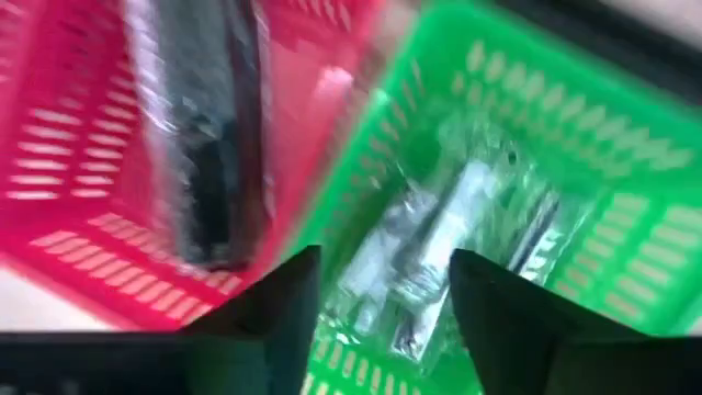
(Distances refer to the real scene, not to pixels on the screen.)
The estimated distance from pixel (x=558, y=337) to pixel (x=53, y=90) is 18cm.
The camera is separated from pixel (x=162, y=305) by 14cm.
Pixel (x=248, y=199) lies at roughly 16cm from the camera.
From where the picture was taken, pixel (x=189, y=234) is about 15cm away.
